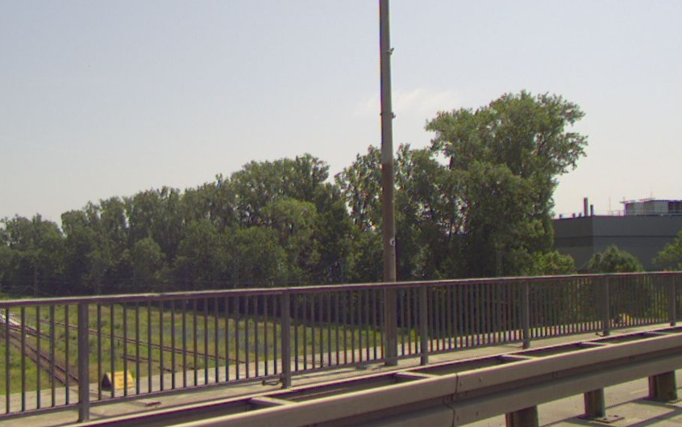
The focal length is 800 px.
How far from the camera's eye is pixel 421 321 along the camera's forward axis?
1010 centimetres

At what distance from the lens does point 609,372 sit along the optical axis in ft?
21.3

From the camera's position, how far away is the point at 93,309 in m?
6.29

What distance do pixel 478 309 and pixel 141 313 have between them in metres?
5.52

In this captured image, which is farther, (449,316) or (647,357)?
(449,316)

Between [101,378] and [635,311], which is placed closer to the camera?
[635,311]

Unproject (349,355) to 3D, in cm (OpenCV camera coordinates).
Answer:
(7, 178, 1064)

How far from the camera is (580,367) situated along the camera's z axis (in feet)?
20.5

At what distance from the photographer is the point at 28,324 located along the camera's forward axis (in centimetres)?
584

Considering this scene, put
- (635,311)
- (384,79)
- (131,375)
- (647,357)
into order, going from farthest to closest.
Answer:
(131,375)
(635,311)
(384,79)
(647,357)

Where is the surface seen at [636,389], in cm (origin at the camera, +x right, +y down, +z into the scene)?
(276, 164, 852)

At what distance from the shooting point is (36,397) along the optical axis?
52.7 m

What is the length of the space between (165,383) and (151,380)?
250 cm

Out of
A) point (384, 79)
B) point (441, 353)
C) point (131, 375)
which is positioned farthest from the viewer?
point (131, 375)

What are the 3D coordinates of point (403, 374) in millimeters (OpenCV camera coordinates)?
(641, 1699, 9115)

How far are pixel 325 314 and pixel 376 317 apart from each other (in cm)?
88

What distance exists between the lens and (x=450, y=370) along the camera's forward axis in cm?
945

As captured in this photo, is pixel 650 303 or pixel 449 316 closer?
pixel 449 316

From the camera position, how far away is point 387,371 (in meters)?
9.26

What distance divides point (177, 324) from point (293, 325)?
1.53 m

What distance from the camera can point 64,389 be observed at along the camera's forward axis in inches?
2167

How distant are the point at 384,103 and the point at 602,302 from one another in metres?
5.57

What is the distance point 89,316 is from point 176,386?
60.6 meters
